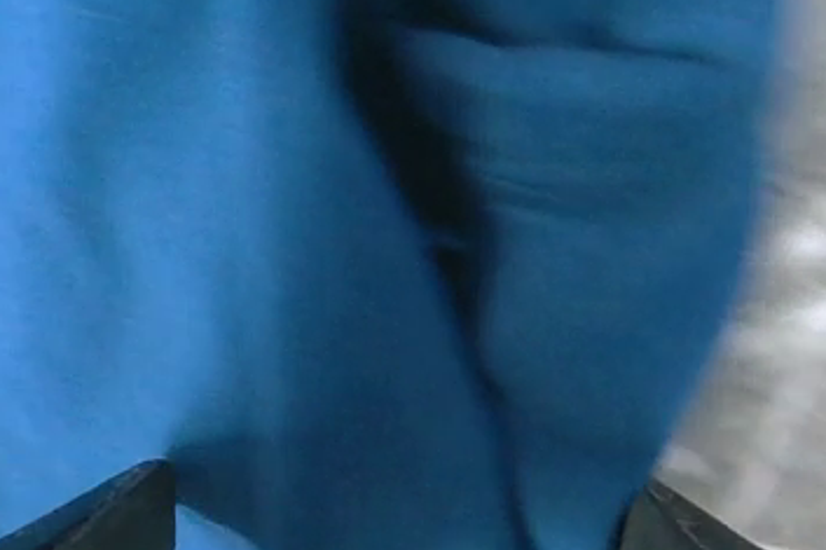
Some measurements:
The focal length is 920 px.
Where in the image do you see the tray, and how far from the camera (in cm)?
not in this picture
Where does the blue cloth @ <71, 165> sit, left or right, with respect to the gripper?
left
